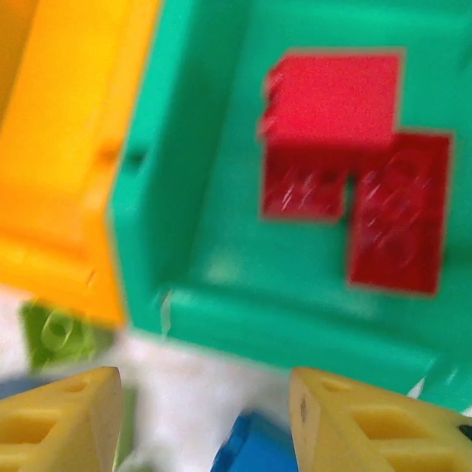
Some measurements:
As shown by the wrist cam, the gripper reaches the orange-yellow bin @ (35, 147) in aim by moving up.
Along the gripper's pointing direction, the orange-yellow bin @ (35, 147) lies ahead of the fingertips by 13.7 centimeters.
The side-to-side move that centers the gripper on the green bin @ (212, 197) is 0.5 centimeters right.
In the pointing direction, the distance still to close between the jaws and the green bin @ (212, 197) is 10.4 centimeters.
